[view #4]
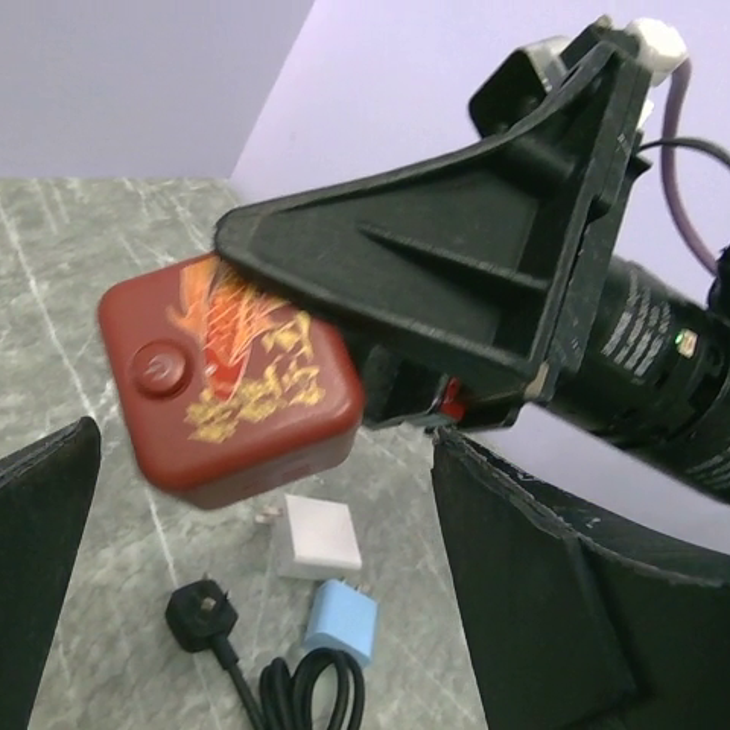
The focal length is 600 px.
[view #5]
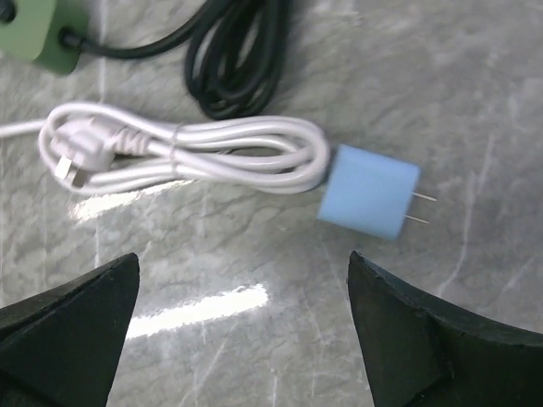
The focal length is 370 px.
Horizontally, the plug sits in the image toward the right.
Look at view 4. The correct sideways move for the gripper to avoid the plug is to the right.
